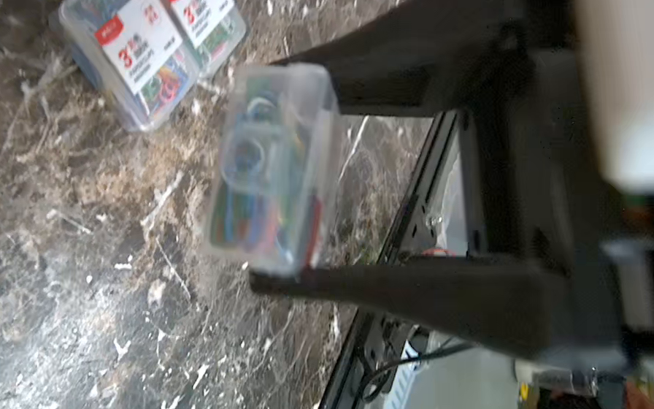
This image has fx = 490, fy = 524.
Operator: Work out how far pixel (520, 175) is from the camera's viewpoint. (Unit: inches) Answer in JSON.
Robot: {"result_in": 5.5}
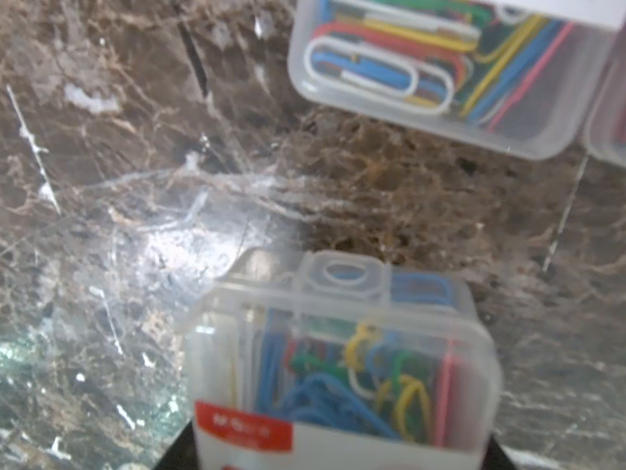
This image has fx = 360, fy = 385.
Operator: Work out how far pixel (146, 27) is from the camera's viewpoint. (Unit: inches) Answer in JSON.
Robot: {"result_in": 3.4}
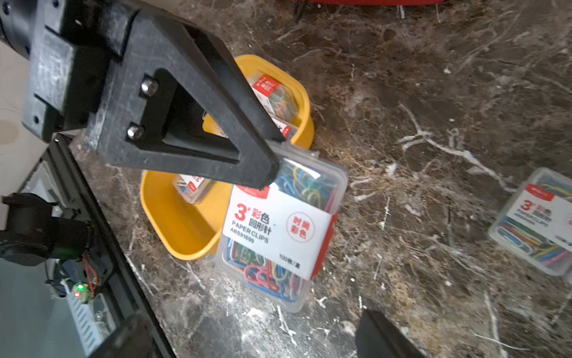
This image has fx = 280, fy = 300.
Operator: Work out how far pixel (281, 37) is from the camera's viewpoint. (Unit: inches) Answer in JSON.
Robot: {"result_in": 17.2}
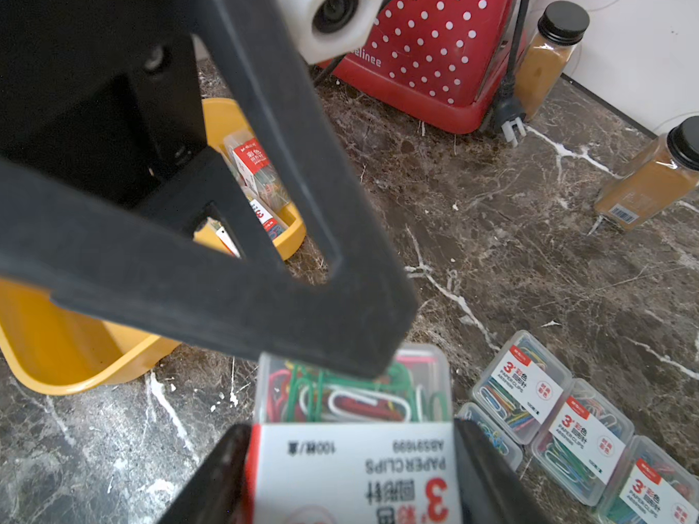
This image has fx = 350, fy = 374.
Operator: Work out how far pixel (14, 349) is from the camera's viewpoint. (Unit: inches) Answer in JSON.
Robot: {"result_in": 9.5}
